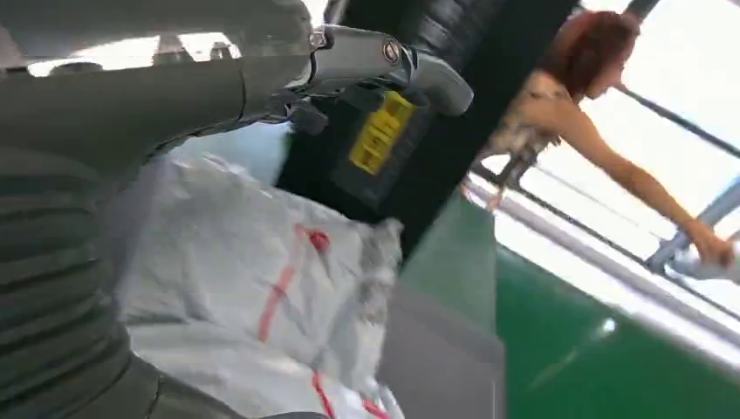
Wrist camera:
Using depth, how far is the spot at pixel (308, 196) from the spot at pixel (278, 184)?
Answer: Estimated: 3.0cm.
